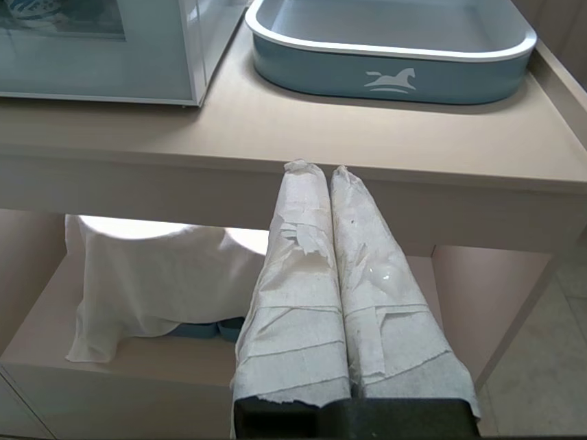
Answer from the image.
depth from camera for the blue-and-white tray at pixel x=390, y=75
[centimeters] 49.1
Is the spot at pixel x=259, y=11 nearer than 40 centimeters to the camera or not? No
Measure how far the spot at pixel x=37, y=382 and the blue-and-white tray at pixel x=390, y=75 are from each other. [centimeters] 84.2
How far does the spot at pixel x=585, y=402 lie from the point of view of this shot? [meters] 1.204
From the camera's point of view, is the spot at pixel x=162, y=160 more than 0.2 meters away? Yes
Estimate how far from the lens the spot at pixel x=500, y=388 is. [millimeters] 1214
